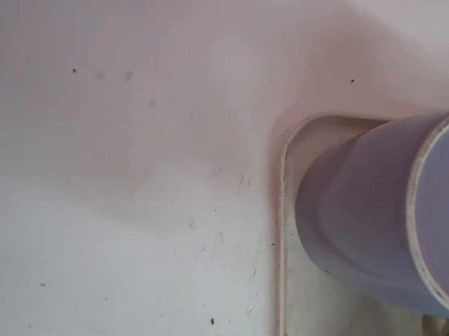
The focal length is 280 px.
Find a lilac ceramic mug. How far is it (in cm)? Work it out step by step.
Location: (427, 202)
Edges: (412, 309), (440, 112)
Apparent span = sqrt((440 - 412)^2 + (309 - 112)^2) = 199 px
True span: about 7.3 cm
Depth = focal length * true span / apparent span = 280 * 7.3 / 199 = 10.3 cm
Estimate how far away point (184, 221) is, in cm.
16.2
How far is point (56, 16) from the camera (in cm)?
14.8
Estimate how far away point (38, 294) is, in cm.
14.4
